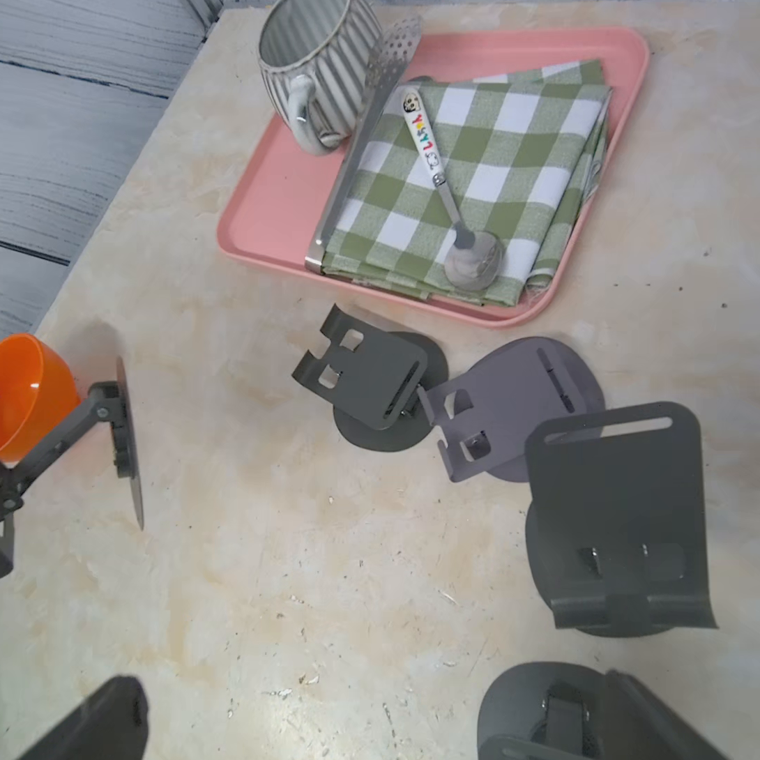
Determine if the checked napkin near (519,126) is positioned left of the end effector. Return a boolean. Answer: False
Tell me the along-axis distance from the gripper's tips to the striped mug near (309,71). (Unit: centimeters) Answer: Still 34 centimeters.
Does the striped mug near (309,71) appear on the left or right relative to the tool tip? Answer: The answer is left.
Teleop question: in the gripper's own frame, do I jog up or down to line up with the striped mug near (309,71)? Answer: Move up.
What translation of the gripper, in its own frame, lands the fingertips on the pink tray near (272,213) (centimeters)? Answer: It's 9 centimeters to the left, 5 centimeters up and 39 centimeters forward.
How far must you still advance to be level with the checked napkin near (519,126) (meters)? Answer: 0.31 meters.
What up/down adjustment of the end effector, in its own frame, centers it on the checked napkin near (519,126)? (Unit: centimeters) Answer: Go 11 centimeters up.
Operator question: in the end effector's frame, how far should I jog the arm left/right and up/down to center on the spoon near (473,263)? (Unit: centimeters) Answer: To center the spoon near (473,263) on the tool axis, the gripper moves 6 centimeters to the right and 4 centimeters up.
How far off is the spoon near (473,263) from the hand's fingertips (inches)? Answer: My estimate: 10 inches.
